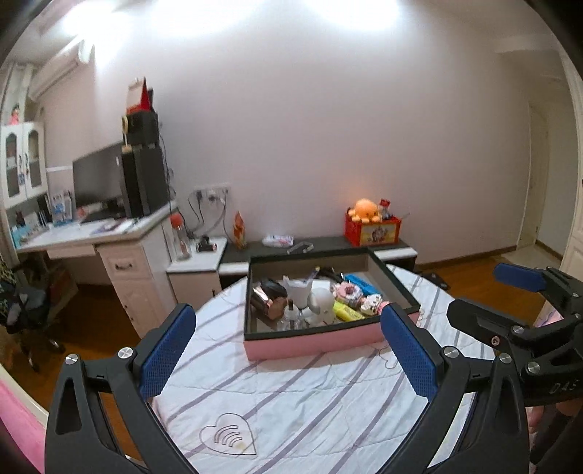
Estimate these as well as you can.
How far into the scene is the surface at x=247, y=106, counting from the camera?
1.16 m
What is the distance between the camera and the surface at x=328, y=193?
1.42 m
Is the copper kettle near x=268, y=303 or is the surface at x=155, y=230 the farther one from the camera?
the surface at x=155, y=230
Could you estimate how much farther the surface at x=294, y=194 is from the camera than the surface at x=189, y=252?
0.19 m
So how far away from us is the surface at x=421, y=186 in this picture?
1.45 m
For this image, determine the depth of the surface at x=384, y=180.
1.41 m
